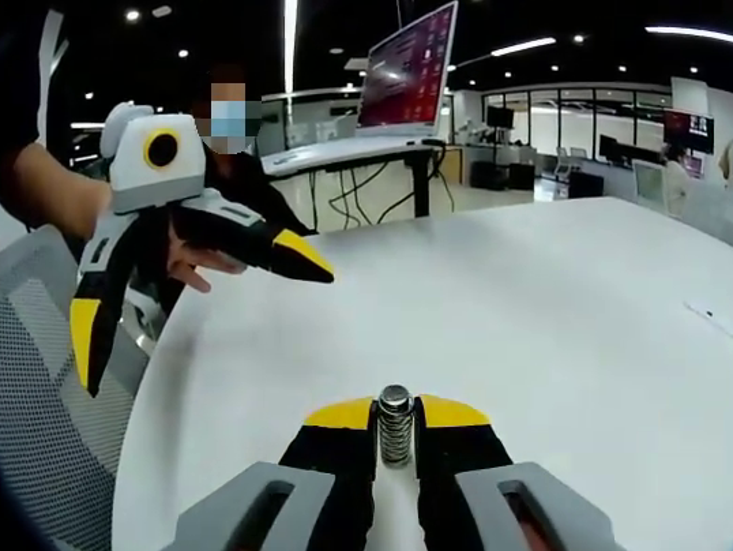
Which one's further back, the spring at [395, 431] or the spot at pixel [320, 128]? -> the spot at pixel [320, 128]
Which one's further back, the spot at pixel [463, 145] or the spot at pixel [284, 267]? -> the spot at pixel [463, 145]
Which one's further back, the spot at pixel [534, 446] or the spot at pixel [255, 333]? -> the spot at pixel [255, 333]
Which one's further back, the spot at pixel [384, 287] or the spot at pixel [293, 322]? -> the spot at pixel [384, 287]
